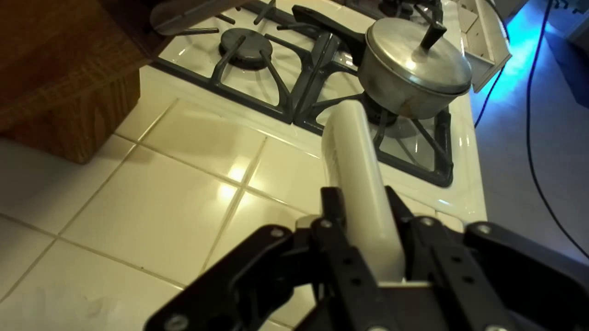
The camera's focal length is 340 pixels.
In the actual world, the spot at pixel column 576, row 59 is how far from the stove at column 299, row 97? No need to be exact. About 186 inches, straight-line.
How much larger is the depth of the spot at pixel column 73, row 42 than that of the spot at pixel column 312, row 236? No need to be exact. About 3 inches.
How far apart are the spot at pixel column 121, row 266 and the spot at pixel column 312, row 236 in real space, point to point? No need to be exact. 8 inches
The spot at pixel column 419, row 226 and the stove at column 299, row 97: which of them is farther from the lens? The stove at column 299, row 97 is further.
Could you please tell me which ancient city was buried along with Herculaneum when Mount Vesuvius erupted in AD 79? Pompeii
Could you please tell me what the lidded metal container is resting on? The stove
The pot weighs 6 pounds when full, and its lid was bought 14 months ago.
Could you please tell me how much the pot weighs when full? 6 pounds
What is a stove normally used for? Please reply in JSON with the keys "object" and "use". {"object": "stove", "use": "cooking or heating food"}
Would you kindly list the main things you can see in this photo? Gas stove, lidded pot, tiled counter, wooden block, black gripper, white object, dark cable
